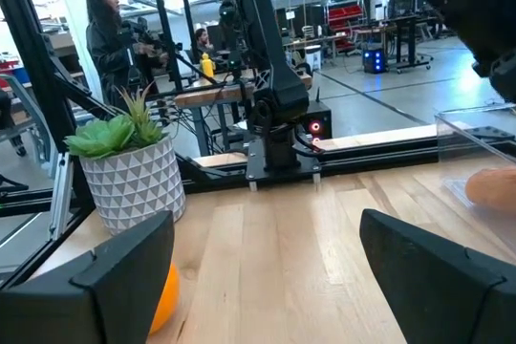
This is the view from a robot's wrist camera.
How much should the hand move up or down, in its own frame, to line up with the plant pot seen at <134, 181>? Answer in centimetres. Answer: 10.2 cm down
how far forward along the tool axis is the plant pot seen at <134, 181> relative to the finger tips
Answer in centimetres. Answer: 28.1 cm
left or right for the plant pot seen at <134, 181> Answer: left
